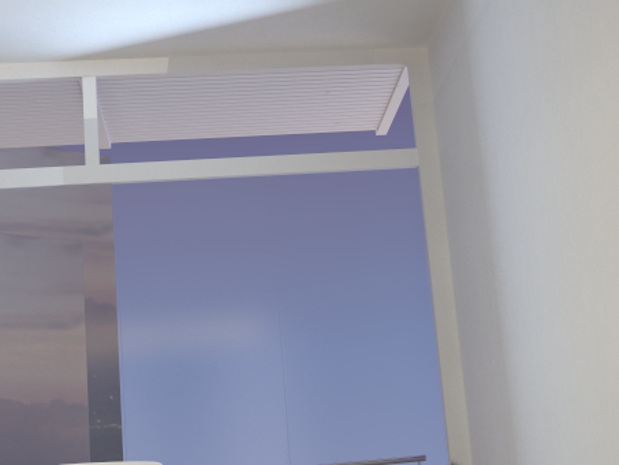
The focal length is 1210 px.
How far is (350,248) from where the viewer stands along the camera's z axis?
7960 mm

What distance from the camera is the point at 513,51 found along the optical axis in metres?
6.07

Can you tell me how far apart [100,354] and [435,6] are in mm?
3032

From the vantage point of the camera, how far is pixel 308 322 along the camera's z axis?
7.83m

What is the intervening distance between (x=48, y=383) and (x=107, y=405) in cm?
38

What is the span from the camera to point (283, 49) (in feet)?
26.7

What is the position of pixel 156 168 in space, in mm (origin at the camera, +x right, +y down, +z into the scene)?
(-990, -414, 7951)

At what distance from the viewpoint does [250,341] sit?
306 inches

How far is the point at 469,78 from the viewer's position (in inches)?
278

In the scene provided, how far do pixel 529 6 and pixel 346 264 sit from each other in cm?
268

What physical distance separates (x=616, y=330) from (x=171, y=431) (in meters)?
3.60

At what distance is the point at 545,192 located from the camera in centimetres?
565

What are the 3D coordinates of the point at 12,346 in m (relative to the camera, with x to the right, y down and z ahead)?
(-1.83, 0.70, 7.66)

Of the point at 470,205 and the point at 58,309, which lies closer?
the point at 470,205

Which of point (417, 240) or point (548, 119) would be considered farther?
point (417, 240)

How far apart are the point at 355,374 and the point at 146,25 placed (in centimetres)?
256

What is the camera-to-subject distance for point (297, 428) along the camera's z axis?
25.2 ft

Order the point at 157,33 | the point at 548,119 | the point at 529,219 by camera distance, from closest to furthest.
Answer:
1. the point at 548,119
2. the point at 529,219
3. the point at 157,33

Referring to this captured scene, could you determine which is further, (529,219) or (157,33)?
(157,33)

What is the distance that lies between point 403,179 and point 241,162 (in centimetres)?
109

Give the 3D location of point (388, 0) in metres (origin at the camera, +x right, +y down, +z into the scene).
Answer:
(0.49, -1.44, 7.46)

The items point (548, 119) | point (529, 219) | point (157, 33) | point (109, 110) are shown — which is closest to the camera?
point (548, 119)

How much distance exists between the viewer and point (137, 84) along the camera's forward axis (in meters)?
8.34
